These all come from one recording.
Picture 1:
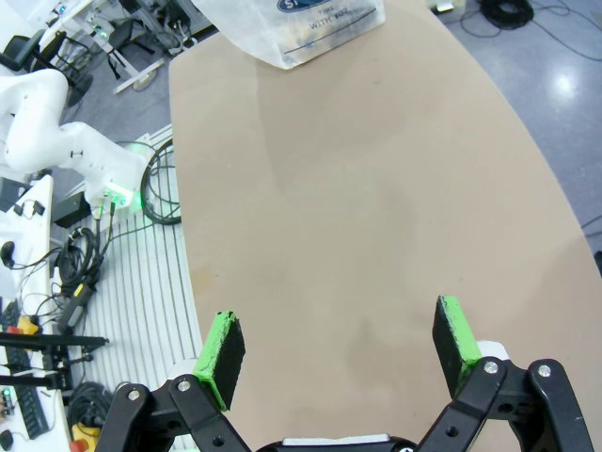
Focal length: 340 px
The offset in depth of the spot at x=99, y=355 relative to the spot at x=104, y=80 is -2.2 ft.
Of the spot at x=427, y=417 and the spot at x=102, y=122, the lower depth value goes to the spot at x=427, y=417.
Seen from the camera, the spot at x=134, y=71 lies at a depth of 4.1 ft.
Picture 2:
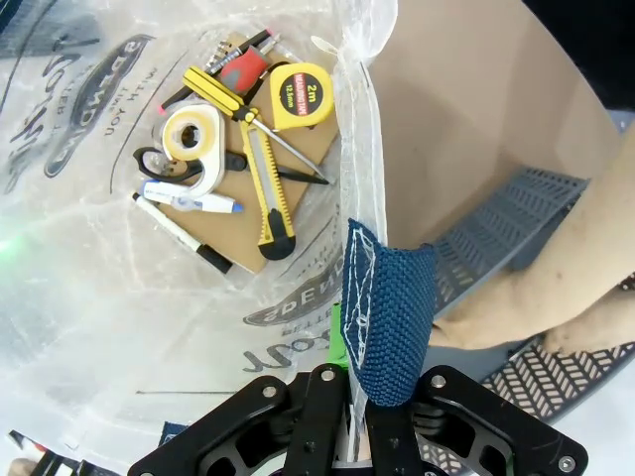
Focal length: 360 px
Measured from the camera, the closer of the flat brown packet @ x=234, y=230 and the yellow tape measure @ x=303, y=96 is the yellow tape measure.
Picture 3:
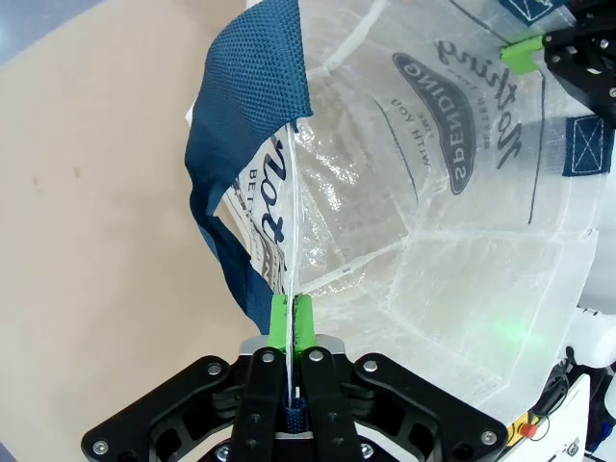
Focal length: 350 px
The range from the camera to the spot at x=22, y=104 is 1.0 ft.
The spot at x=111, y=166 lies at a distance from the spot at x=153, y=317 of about 0.6 ft.
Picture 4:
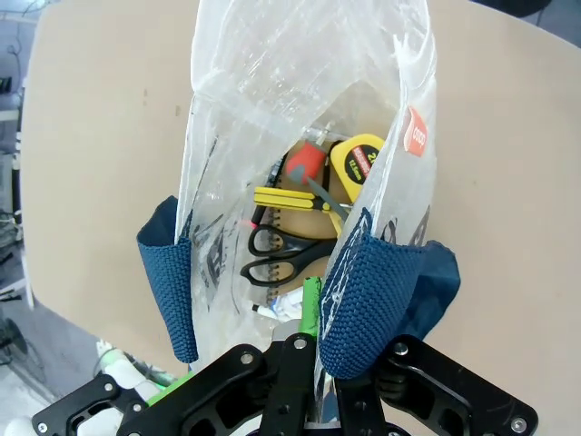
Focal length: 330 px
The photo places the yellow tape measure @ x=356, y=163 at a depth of 1.1 ft.
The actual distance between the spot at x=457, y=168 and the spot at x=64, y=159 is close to 1.7 ft.
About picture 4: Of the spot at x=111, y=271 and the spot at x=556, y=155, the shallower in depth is the spot at x=556, y=155.
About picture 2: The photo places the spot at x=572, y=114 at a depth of 1.1 ft.
